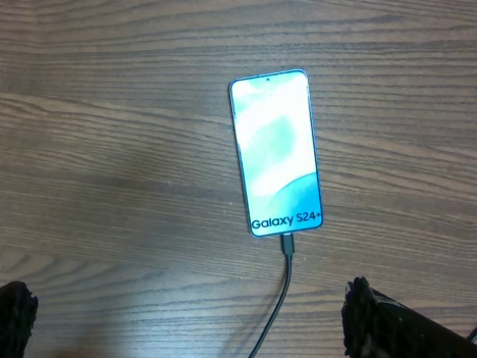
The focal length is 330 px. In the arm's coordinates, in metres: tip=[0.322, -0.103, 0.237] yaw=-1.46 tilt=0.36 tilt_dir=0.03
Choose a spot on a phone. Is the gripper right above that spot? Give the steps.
Phone: pixel (270, 97)
Where the gripper would land: (185, 194)
Offset right in the picture ≈ 0.080 m
Offset up in the picture ≈ 0.096 m
Picture right, in the arm's axes = (cos(yaw), sin(yaw)) = (cos(-1.46), sin(-1.46)) = (0.111, -0.994)
Picture up, in the arm's axes = (-sin(yaw), cos(yaw)) = (0.994, 0.111)
Move = offset right × picture right + offset up × picture up = 0.080 × (0.111, -0.994) + 0.096 × (0.994, 0.111) = (0.104, -0.069) m
Goal = tip + move = (0.322, -0.103) + (0.104, -0.069) = (0.426, -0.172) m
Distance to move = √(0.104² + (-0.069)²) = 0.125 m
Lined up (within 0.02 m)? 0.125 ≥ 0.02, so no
